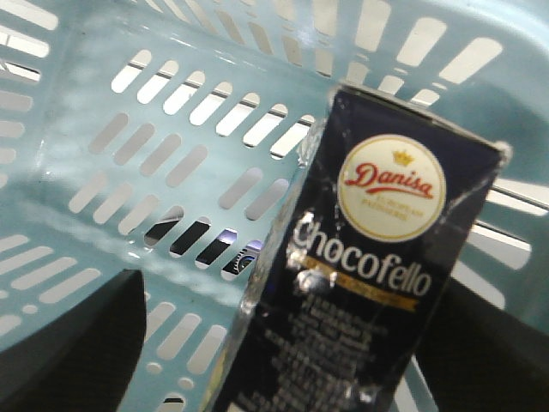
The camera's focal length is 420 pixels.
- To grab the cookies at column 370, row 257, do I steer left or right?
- Should be right.
